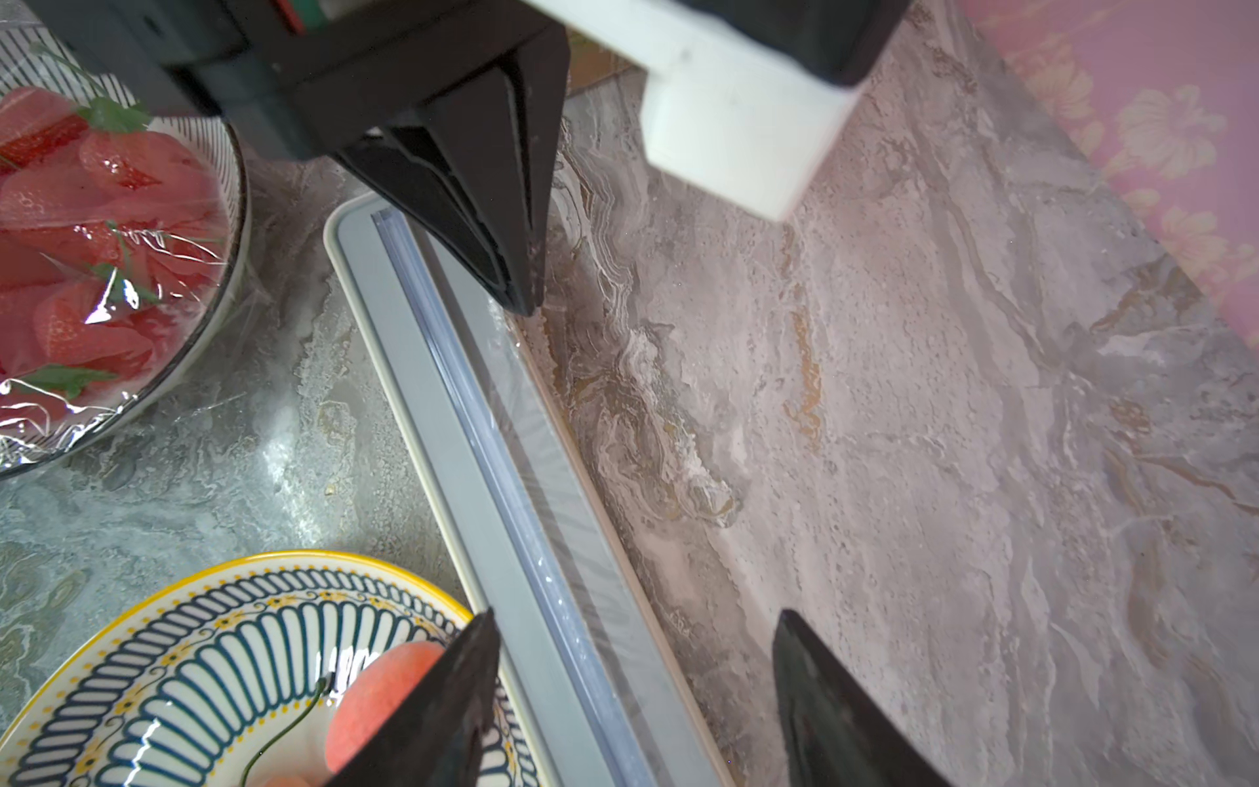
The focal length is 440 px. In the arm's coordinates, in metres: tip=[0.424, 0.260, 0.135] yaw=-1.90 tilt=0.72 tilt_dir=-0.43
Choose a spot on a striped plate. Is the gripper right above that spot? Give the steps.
Striped plate: at (168, 700)
Where the gripper would land: (616, 590)
Offset right in the image: about -0.178 m
Offset up in the image: about -0.047 m
Image right, in the arm's axes = (cos(yaw), sin(yaw)) = (cos(-1.90), sin(-1.90)) = (-0.323, -0.946)
Image up, in the arm's axes = (-sin(yaw), cos(yaw)) = (0.946, -0.323)
Move = offset right * image right + offset up * image up = -0.178 * (-0.323, -0.946) + (-0.047) * (0.946, -0.323) = (0.013, 0.184) m
New position = tip + move = (0.424, 0.260) + (0.013, 0.184) = (0.437, 0.444) m
Length of the move = sqrt(0.013^2 + 0.184^2) = 0.184 m
Lined up (within 0.02 m)? 0.184 >= 0.02, so no
